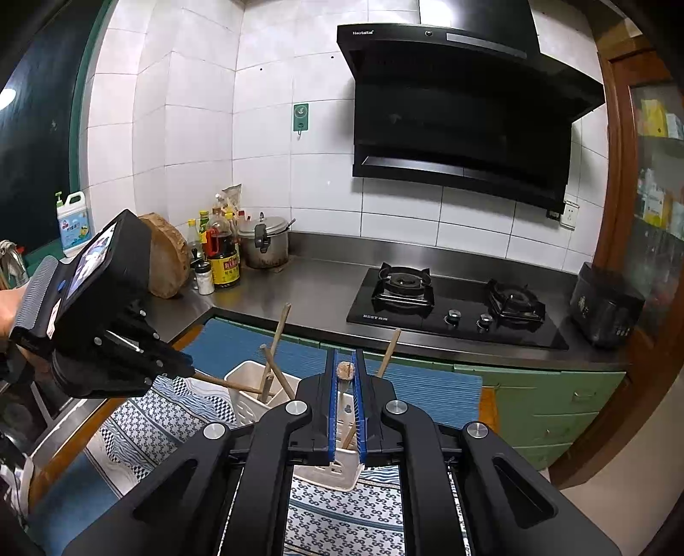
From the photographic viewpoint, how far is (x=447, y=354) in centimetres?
64.9

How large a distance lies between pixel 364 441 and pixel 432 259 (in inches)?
42.49

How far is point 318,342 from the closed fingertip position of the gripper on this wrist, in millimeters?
621

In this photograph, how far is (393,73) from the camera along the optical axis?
68.5 centimetres

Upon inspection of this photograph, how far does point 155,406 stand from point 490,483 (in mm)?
562

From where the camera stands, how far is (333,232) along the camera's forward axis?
115.5cm

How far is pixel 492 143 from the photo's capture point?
29.35 inches

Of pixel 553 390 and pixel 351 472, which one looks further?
pixel 553 390

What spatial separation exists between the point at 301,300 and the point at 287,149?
693 millimetres

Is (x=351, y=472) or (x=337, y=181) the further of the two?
(x=337, y=181)

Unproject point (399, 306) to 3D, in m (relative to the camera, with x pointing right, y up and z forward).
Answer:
(0.189, -0.049, 0.842)

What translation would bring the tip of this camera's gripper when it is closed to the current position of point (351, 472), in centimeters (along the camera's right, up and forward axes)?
(1.2, -18.7, 14.0)

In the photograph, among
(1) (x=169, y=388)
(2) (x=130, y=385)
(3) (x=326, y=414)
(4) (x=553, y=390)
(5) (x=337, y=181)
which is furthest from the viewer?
(5) (x=337, y=181)

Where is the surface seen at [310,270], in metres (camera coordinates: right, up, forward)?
(-0.127, 0.088, 1.083)

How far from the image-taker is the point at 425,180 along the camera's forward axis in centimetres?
90.6

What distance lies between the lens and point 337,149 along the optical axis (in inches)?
38.91

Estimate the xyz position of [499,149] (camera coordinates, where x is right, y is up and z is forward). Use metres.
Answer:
(0.593, 0.530, 0.748)

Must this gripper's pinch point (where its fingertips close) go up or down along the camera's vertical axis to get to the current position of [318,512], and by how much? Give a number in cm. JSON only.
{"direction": "down", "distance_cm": 26.8}

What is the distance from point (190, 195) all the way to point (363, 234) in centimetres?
76.3

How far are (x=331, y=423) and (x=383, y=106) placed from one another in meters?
1.031

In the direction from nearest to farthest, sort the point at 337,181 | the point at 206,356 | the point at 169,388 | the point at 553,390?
the point at 169,388 → the point at 206,356 → the point at 553,390 → the point at 337,181

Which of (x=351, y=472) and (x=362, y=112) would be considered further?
(x=362, y=112)

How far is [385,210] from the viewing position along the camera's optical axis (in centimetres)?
105.4

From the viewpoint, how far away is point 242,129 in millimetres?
1032

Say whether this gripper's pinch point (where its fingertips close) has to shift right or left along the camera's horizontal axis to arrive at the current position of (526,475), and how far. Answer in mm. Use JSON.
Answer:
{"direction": "right", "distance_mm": 47}

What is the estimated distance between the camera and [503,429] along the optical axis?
0.714 meters

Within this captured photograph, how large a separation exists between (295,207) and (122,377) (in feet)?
3.638
